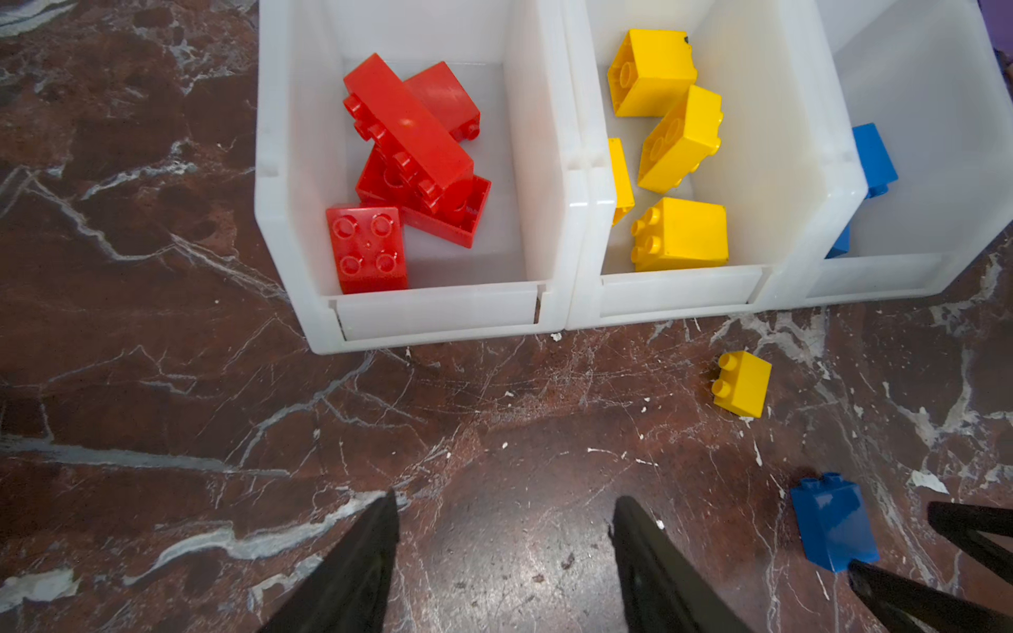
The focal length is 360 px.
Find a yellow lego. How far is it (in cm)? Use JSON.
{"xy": [652, 73], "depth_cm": 21.0}
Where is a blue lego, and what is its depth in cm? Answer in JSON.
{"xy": [835, 528], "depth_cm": 20.0}
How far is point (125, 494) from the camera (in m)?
0.168
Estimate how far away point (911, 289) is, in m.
0.214
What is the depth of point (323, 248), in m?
0.155
